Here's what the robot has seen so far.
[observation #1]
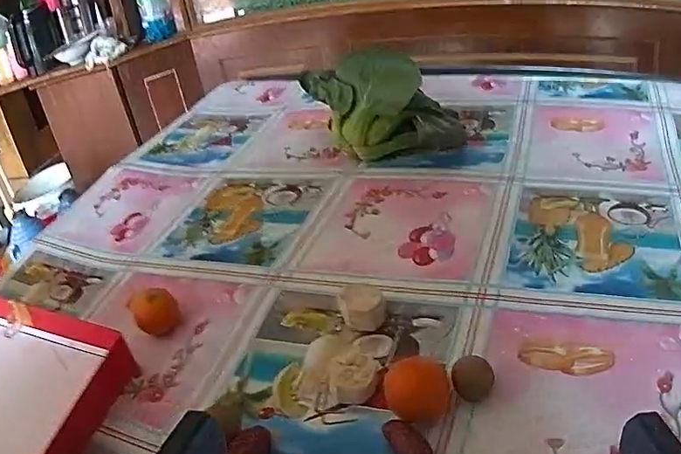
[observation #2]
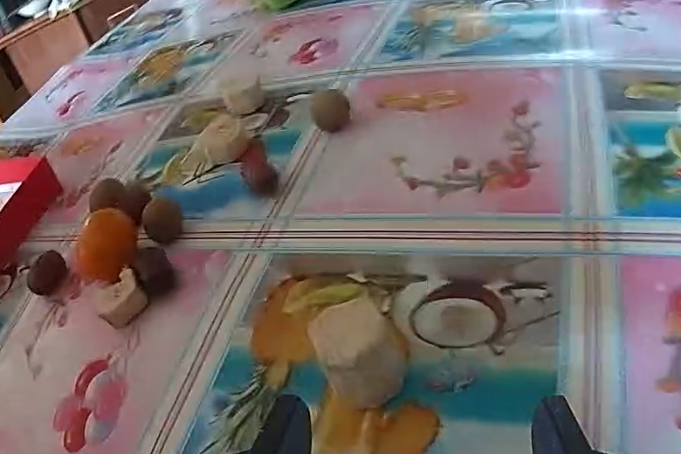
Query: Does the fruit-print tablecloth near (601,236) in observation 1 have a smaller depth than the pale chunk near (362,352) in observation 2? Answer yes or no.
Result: No.
